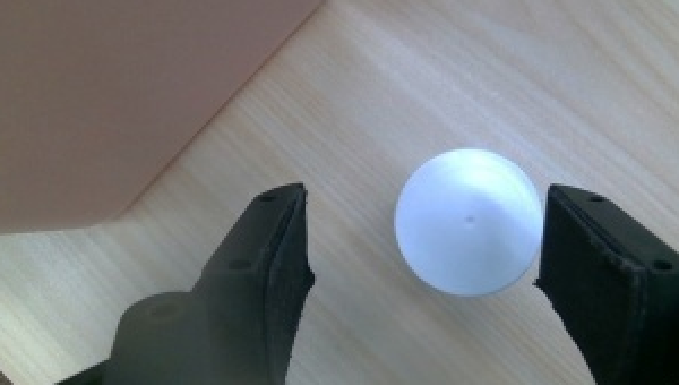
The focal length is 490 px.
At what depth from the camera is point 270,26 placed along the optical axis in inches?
6.69

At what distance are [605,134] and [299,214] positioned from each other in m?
0.131

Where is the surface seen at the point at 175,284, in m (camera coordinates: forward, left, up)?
(0.194, 0.062, -0.035)

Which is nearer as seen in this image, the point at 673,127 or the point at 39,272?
the point at 673,127

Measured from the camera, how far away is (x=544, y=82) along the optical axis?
6.97 inches

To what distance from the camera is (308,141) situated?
0.619 ft

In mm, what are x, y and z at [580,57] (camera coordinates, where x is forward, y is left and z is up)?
(175, -90, 50)

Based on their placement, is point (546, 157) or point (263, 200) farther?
point (546, 157)

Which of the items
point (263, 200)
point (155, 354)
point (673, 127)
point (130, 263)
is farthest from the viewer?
point (130, 263)

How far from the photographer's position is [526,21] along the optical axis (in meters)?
0.178

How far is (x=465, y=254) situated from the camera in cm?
12.8

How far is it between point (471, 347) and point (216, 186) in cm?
11.4

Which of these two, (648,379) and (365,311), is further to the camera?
(365,311)

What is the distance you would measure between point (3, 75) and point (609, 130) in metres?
0.180

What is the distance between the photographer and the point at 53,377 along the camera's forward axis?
0.652ft

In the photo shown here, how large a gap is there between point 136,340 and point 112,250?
0.147 m

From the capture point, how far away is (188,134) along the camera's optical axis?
7.32 inches

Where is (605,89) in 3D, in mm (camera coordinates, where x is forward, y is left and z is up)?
(174, -99, 38)

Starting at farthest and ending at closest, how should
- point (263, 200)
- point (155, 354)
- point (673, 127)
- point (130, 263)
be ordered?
point (130, 263) → point (673, 127) → point (263, 200) → point (155, 354)

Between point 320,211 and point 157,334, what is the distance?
4.85 inches

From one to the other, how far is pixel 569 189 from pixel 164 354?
0.078 meters

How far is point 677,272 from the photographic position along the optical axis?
65 mm

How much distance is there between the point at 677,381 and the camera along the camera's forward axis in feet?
0.228
